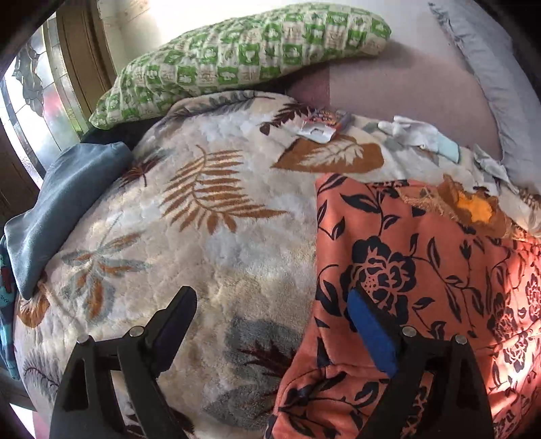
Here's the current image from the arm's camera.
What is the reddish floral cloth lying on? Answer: It is lying on a cream bedspread printed with leaves.
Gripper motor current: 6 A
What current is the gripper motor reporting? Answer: 6 A
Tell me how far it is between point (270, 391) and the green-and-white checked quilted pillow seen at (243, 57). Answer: 44.4 cm.
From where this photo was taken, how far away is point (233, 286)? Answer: 16.8 cm.
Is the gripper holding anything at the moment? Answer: No, nothing
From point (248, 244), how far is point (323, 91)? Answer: 36.1 cm.
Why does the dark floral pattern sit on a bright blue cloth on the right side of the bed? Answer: The cloth with the dark floral pattern is actually a reddish-orange colour, not bright blue.
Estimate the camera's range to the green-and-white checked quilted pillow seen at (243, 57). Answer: 26.3 cm.
